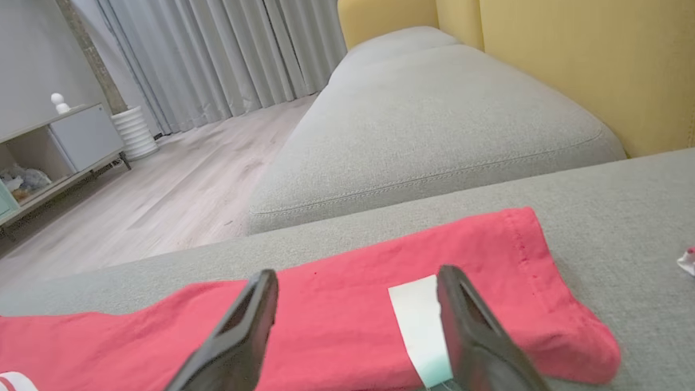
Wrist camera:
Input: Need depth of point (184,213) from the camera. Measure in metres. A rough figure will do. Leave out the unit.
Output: 1.72
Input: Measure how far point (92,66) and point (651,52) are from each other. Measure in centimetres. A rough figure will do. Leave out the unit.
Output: 348
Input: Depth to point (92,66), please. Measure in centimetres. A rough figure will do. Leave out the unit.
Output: 302
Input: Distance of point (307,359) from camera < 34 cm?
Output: yes
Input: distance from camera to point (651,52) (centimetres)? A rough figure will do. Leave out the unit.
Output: 47
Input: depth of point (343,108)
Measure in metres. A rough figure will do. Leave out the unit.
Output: 0.87
